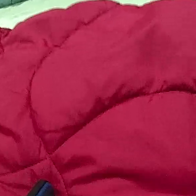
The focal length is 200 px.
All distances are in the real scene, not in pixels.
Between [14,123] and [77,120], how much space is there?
4.6 cm

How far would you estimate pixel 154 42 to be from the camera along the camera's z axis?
0.420ft

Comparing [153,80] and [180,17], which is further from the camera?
[180,17]

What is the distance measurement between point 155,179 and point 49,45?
15.0 cm

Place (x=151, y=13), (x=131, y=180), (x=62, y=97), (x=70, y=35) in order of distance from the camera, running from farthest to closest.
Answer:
(x=70, y=35) → (x=151, y=13) → (x=62, y=97) → (x=131, y=180)

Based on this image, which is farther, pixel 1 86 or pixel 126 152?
pixel 1 86

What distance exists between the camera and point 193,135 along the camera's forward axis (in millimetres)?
101

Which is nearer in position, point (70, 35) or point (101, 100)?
point (101, 100)

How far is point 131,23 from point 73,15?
78 millimetres

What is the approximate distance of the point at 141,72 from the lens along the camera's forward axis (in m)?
0.119

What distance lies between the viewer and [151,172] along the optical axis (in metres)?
0.098

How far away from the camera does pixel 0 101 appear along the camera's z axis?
141 millimetres

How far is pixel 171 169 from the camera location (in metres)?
0.095

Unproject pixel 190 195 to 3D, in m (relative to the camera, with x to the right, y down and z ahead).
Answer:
(0.049, 0.052, 0.093)

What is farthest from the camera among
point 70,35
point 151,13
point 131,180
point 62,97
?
point 70,35

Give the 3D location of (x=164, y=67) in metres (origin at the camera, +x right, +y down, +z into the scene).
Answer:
(0.040, -0.019, 0.120)

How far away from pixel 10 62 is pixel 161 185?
0.165 meters

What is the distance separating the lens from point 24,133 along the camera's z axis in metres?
0.124

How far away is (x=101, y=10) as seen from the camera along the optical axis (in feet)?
0.675

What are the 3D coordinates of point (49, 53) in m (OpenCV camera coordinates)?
(-0.043, -0.040, 0.176)

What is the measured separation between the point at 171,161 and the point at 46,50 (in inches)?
5.60

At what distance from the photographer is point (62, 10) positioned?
0.215m

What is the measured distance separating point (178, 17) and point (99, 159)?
4.54 inches
